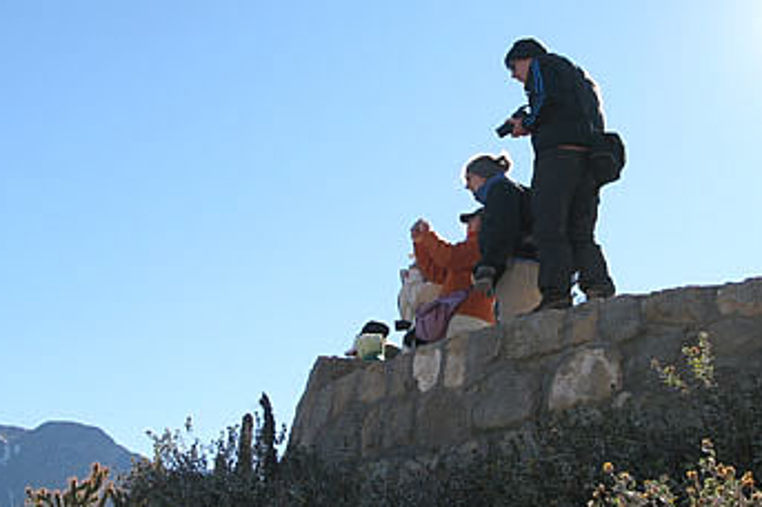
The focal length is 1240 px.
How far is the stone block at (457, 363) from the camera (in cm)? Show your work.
Opposite edges: (459, 334), (453, 388)
Real size ≈ 27.8 cm
Size in the image = √((459 - 453)² + (388 - 334)²) = 54 px
Depth = focal length · real size / size in the image = 1240 · 27.8 / 54 = 638.4 cm
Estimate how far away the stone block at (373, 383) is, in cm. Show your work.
Opposite edges: (372, 362), (372, 402)
Real size ≈ 22.0 cm
Size in the image = 402 - 362 = 40 px
Depth = focal length · real size / size in the image = 1240 · 22.0 / 40 = 682.0 cm
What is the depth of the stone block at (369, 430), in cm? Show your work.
Opposite edges: (374, 408), (369, 454)
Real size ≈ 24.6 cm
Size in the image = √((374 - 369)² + (454 - 408)²) = 46 px
Depth = focal length · real size / size in the image = 1240 · 24.6 / 46 = 663.1 cm
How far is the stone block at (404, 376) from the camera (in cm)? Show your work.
Opposite edges: (405, 349), (405, 395)
Real size ≈ 24.4 cm
Size in the image = 395 - 349 = 46 px
Depth = focal length · real size / size in the image = 1240 · 24.4 / 46 = 657.7 cm
